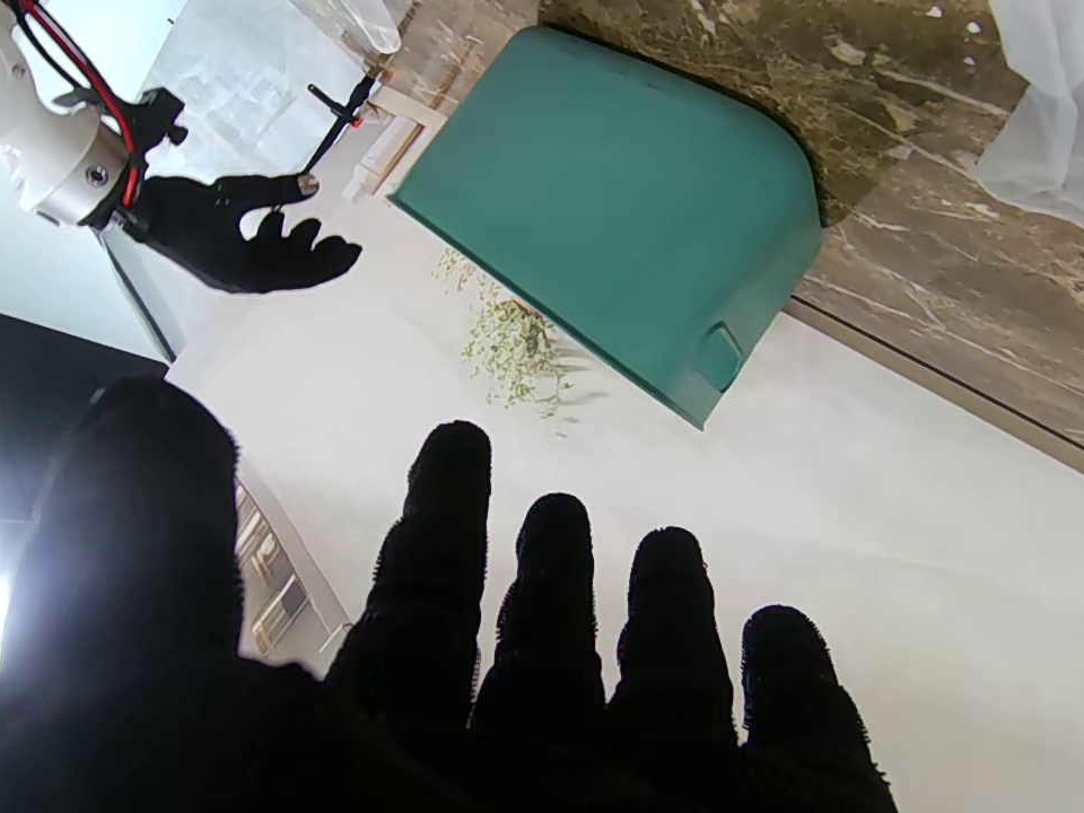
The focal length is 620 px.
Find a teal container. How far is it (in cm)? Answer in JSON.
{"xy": [608, 182], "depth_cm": 32.6}
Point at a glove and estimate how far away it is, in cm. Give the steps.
Position in the image: (191, 212)
Endpoints: (243, 176), (243, 291)
Apparent size = 291 − 176 = 115 px
Actual size ≈ 8.6 cm
Depth = focal length × actual size / apparent size = 620 × 8.6 / 115 = 46.4 cm
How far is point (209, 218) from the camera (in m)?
0.45
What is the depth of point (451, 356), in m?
0.87
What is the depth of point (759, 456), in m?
0.61
